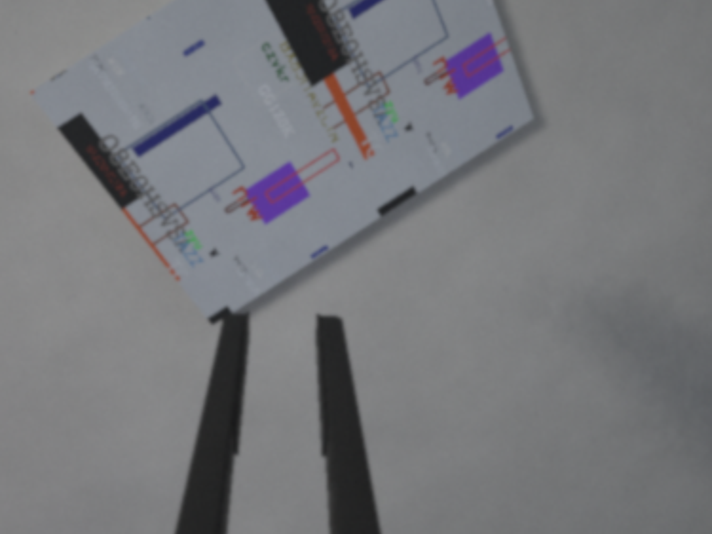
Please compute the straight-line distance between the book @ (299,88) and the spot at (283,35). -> 2.3 centimetres or so.
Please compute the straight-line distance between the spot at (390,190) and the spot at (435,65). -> 6.2 centimetres or so.
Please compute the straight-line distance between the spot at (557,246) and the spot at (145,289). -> 23.6 centimetres or so.
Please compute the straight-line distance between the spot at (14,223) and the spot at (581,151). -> 29.4 centimetres or so.
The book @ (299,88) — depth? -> Around 22.4 centimetres.
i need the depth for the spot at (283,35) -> Maybe 21.3 centimetres.
